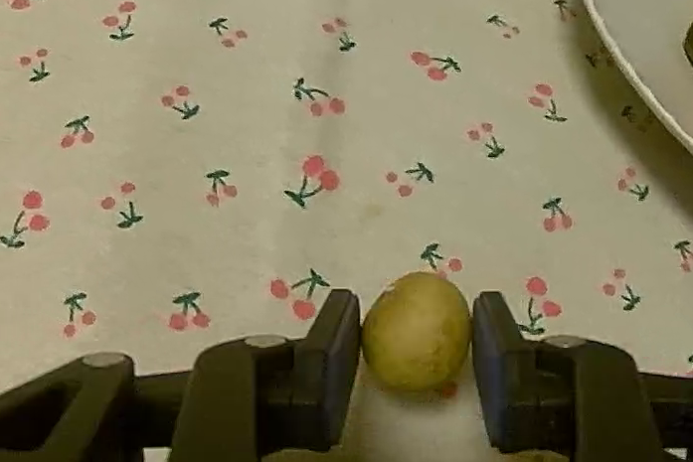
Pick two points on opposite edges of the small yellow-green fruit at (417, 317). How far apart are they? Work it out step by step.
Real span ≈ 2.8 cm
Edge pixels: (411, 398), (421, 270)
Apparent span = √((421 - 411)² + (398 - 270)²) = 128 px
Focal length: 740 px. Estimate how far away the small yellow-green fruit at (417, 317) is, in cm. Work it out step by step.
Distance from the camera = focal length · real span / apparent span = 740 · 2.8 / 128 = 16.2 cm
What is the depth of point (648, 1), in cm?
28.8
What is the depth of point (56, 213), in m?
0.193
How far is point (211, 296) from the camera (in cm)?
19.1
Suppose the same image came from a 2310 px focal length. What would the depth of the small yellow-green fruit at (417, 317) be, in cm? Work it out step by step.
Distance from the camera = focal length · real span / apparent span = 2310 · 2.8 / 128 = 50.5 cm
